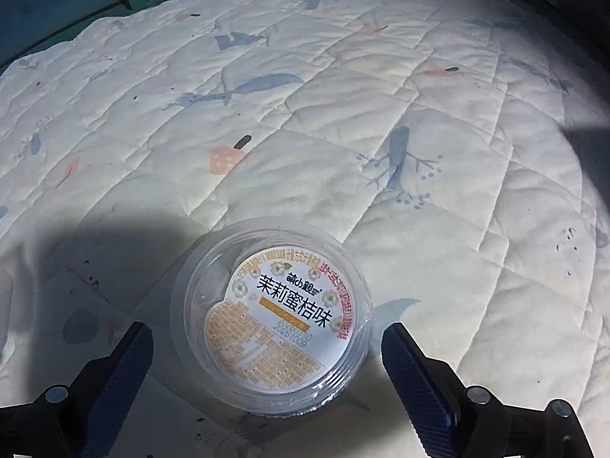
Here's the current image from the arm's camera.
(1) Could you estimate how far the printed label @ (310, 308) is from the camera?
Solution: 10.2cm
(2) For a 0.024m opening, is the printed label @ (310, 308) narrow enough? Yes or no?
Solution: No
